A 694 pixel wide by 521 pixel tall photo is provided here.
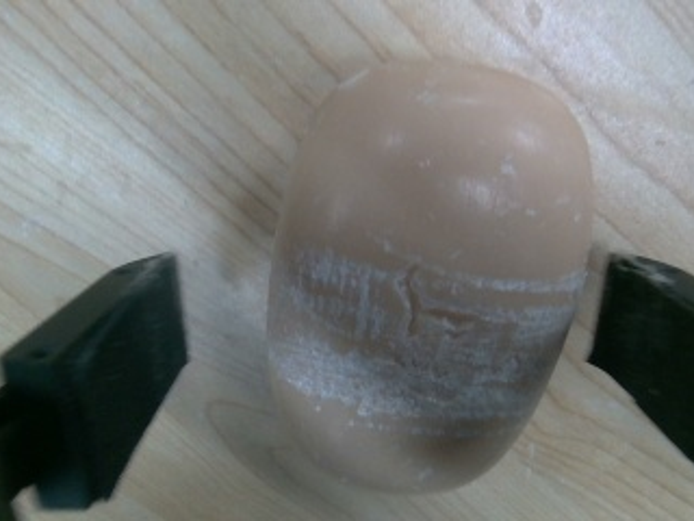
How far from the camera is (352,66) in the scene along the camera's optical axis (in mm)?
90

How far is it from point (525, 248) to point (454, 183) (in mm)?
16

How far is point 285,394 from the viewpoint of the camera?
8.6 centimetres

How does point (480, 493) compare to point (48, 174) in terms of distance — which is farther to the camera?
point (480, 493)

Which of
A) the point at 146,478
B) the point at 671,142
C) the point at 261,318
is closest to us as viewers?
the point at 671,142

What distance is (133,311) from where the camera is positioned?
0.231ft

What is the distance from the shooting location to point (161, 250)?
110 mm

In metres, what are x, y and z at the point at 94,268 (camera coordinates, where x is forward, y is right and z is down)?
(0.113, -0.059, 0.002)

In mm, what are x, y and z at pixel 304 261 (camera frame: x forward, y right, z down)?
(77, -7, 0)

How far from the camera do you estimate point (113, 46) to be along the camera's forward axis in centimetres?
9.3

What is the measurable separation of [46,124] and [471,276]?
0.302 ft

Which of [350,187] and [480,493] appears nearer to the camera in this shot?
[350,187]

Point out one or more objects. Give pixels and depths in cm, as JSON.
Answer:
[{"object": "tan soap bar", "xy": [430, 272], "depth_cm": 7.4}]

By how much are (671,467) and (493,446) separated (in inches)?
2.76

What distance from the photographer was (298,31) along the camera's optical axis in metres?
0.089

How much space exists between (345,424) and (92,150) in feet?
0.254

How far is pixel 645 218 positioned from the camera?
3.79 inches

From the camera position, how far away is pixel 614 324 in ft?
0.283
